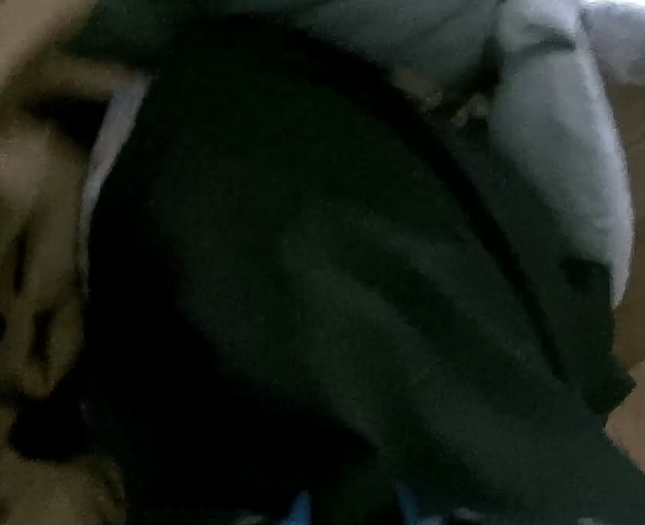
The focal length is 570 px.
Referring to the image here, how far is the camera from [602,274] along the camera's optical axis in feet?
1.221

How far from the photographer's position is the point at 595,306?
362 millimetres

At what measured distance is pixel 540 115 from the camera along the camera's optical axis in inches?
14.28

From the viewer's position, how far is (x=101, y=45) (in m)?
0.252

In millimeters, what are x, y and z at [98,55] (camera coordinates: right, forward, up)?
(-109, 249, 104)

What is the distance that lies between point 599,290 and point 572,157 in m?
0.096

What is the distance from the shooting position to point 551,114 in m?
0.359

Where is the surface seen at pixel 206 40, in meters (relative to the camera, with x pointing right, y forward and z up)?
(-0.059, 0.269, 0.114)

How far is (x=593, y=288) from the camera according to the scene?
0.367 m

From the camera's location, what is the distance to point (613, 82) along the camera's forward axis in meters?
0.505

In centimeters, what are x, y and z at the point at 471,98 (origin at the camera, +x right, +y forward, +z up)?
(10.8, 39.7, 12.4)

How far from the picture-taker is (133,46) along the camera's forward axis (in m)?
0.261

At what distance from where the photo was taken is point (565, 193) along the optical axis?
14.34 inches
